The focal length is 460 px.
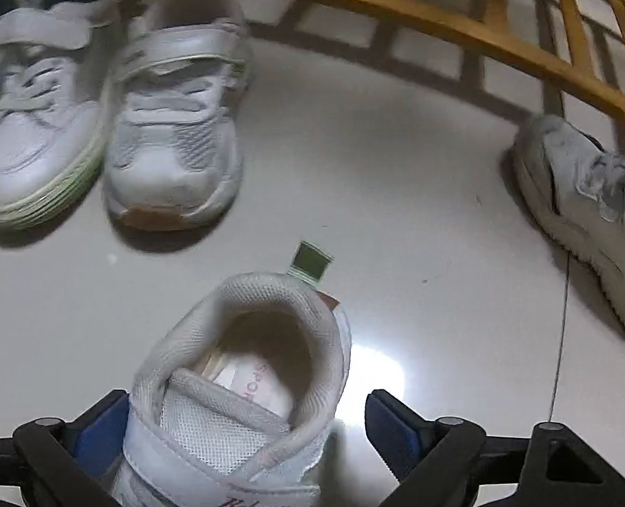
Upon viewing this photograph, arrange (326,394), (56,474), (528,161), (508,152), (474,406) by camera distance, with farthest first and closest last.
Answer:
1. (508,152)
2. (528,161)
3. (474,406)
4. (326,394)
5. (56,474)

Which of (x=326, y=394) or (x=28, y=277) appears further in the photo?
(x=28, y=277)

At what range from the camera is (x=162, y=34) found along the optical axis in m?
0.186

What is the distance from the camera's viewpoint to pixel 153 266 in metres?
0.216

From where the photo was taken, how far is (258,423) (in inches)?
4.74

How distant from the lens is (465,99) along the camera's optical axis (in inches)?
11.28

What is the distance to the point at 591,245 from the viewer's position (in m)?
0.223

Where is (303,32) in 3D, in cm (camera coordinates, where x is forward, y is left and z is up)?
(30.2, 0.2, 15.8)

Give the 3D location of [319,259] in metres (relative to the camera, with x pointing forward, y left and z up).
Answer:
(0.225, -0.003, -0.003)

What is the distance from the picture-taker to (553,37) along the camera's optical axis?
0.343 m

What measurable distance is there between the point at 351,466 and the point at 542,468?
12.9 cm

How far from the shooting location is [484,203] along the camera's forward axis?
0.250m

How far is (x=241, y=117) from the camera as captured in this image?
261 mm

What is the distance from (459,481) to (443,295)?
159 mm

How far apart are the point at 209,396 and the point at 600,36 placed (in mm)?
482

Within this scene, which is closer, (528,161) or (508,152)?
(528,161)

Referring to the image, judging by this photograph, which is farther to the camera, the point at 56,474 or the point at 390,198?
the point at 390,198

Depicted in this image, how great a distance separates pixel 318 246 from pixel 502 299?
0.329 feet

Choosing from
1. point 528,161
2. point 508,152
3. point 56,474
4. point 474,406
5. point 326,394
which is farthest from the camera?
point 508,152

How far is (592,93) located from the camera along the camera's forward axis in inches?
9.46

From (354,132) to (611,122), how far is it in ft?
0.731

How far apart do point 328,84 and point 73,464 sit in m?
0.263

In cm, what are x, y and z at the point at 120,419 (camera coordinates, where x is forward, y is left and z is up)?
(11.0, 5.1, -4.4)
